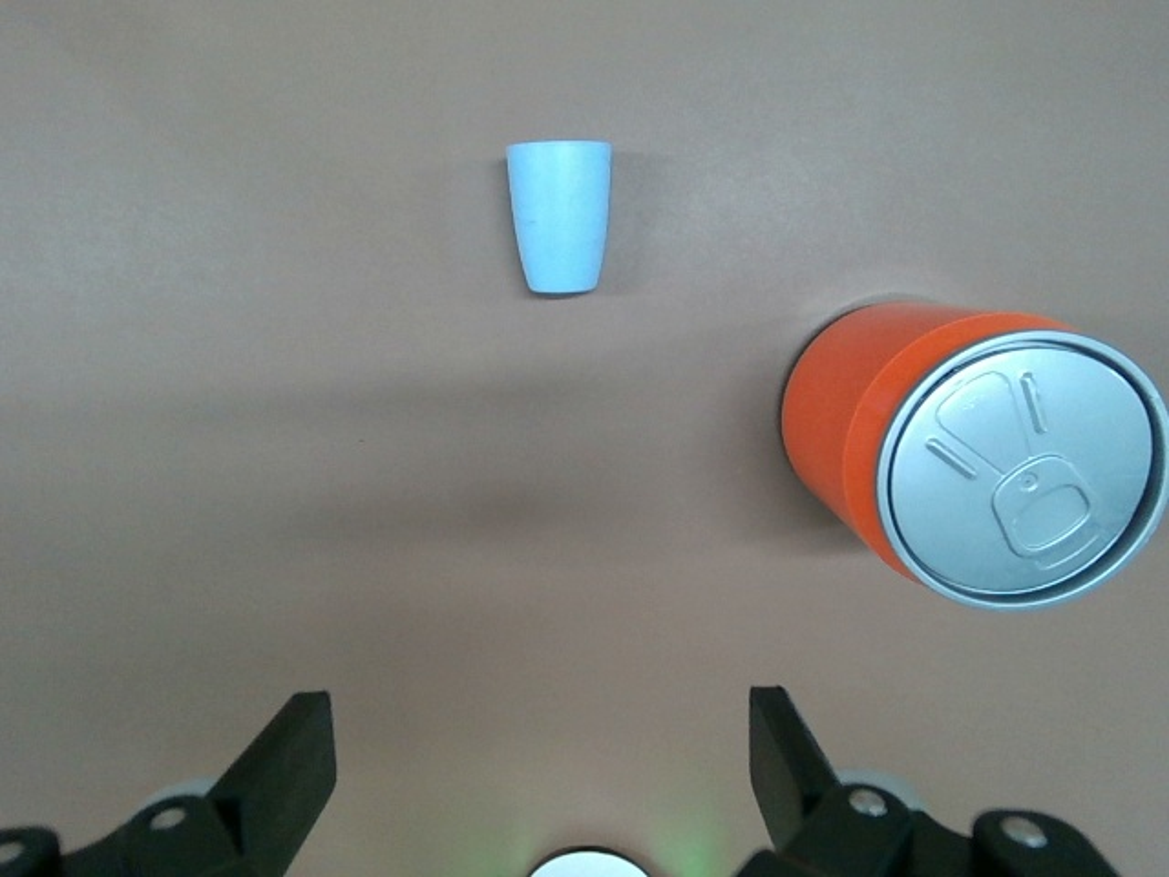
the cup at column 558, row 178 est. width = 0.069m.
range the can at column 983, row 446 to the cup at column 558, row 178 = 0.325m.
est. length of the cup at column 558, row 178 = 0.108m.
measured depth of the can at column 983, row 446 = 0.399m.
depth at the cup at column 558, row 178 = 0.497m.
